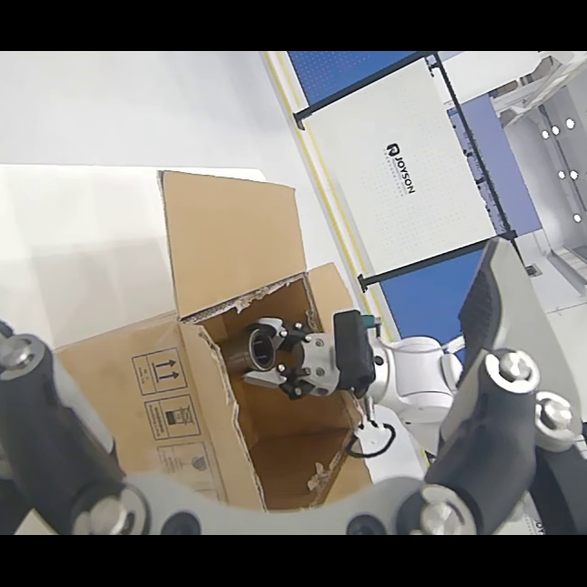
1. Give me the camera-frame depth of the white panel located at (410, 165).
9.9 ft
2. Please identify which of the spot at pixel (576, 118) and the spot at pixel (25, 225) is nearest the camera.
the spot at pixel (25, 225)
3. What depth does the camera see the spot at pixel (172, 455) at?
1.2 ft
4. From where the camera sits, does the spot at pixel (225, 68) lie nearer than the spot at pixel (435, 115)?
yes
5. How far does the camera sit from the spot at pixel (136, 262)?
1.8 ft
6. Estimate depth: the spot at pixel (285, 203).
1.8 ft
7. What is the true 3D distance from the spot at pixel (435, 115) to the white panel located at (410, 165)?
1.2 ft
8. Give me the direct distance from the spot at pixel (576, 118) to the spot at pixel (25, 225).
24.8 ft
